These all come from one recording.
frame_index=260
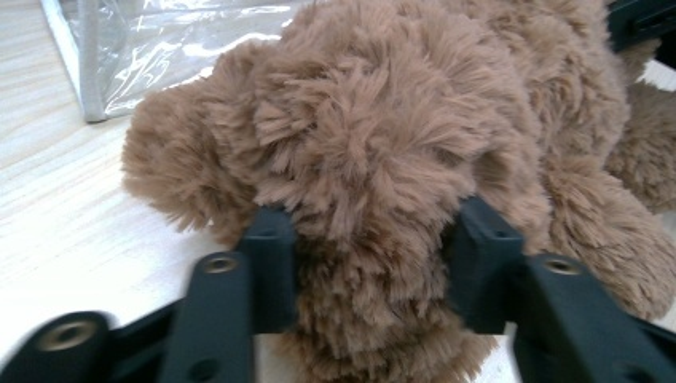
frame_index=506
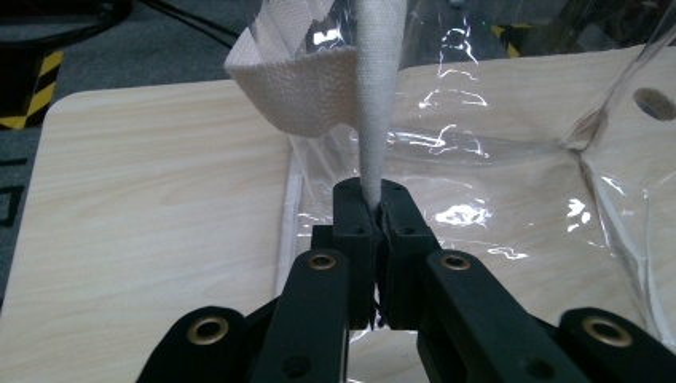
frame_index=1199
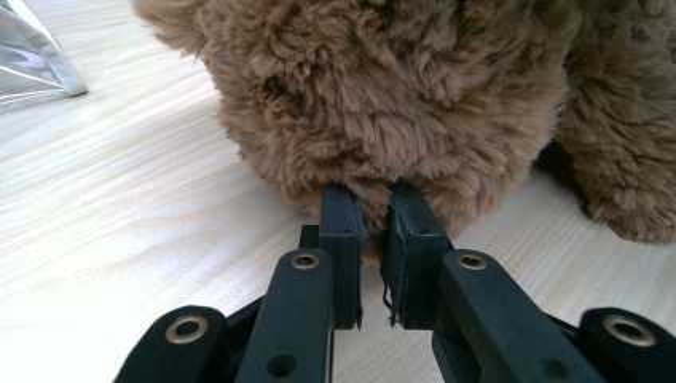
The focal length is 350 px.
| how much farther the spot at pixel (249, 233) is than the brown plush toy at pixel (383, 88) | 4.8 cm |
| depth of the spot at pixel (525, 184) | 17.8 cm |
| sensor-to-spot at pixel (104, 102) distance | 20.8 cm |
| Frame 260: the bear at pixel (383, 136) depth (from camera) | 8.9 cm |
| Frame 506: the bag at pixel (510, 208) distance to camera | 26.3 cm |
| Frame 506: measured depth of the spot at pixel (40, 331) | 18.3 cm |
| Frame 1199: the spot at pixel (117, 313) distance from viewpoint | 12.0 cm |
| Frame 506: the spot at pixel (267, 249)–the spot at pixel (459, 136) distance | 18.9 cm |
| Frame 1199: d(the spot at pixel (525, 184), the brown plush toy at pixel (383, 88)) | 11.8 cm |
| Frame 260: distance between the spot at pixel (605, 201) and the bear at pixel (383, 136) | 11.9 cm |
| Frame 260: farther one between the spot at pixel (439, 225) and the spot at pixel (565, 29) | The spot at pixel (565, 29) |
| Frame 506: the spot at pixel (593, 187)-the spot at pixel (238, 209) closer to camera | The spot at pixel (238, 209) |
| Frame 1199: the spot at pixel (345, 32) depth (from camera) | 7.8 cm |
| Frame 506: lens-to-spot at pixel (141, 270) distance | 20.6 cm |
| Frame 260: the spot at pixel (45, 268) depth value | 14.9 cm |
